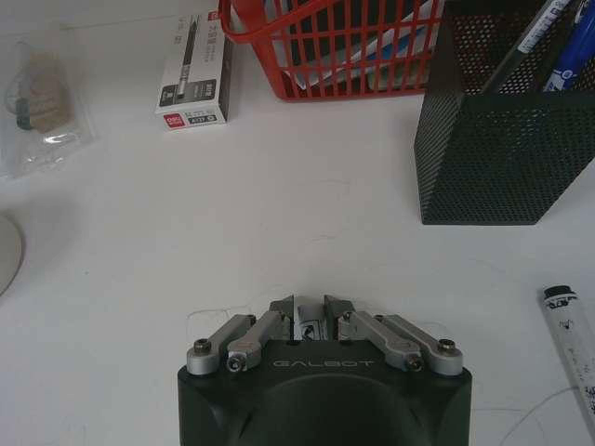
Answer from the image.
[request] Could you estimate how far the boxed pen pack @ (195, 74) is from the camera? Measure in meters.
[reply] The depth is 0.319 meters.
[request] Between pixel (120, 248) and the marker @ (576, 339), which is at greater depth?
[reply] Looks like pixel (120, 248).
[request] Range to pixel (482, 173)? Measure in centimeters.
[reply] It's about 19.3 centimeters away.
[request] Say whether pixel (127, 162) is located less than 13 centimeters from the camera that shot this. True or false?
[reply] False
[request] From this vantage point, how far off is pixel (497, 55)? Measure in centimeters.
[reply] About 20.5 centimeters from the camera.
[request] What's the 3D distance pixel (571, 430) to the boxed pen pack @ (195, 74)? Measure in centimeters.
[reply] About 35.2 centimeters, straight-line.
